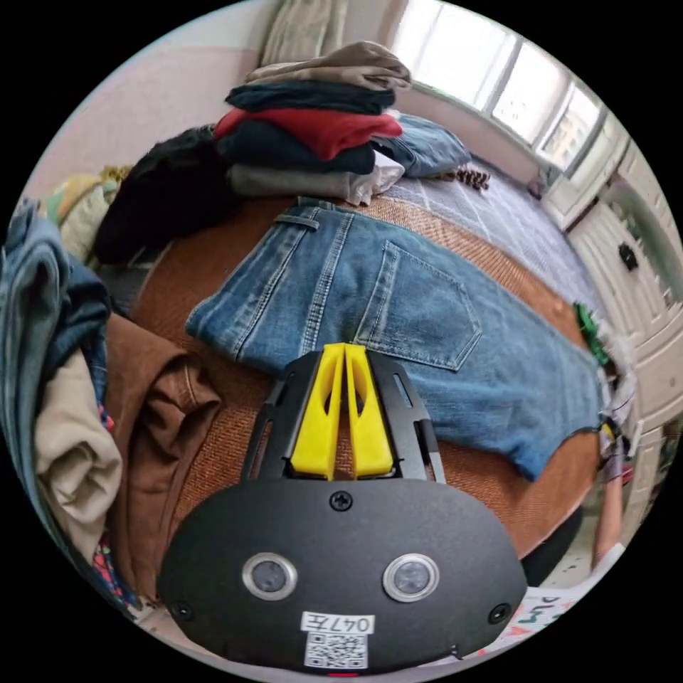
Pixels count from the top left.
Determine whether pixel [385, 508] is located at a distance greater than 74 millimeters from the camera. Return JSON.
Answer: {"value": false}
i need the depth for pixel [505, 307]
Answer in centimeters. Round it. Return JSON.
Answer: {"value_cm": 36}
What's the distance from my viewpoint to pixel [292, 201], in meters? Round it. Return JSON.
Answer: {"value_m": 0.34}
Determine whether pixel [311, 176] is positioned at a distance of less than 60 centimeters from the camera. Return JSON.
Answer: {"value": true}
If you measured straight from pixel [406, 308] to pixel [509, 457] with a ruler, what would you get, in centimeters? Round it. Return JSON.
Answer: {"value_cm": 29}
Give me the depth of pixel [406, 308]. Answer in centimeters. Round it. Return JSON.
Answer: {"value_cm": 27}
